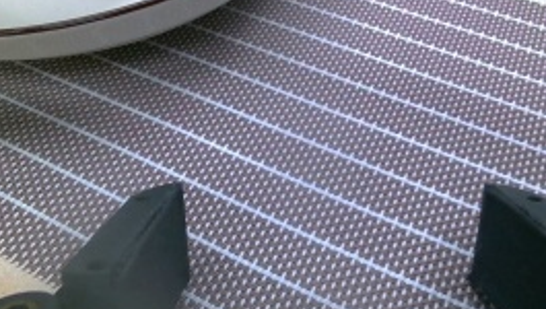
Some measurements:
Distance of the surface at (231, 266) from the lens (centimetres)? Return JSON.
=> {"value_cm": 10.6}
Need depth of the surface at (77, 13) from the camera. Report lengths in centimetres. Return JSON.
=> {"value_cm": 15.1}
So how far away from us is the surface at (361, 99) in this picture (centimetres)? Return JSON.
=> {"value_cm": 13.3}
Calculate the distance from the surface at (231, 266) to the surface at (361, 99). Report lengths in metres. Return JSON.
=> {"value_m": 0.062}
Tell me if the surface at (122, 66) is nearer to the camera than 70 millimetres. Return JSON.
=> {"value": false}
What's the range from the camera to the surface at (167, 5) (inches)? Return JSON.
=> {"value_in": 4.4}
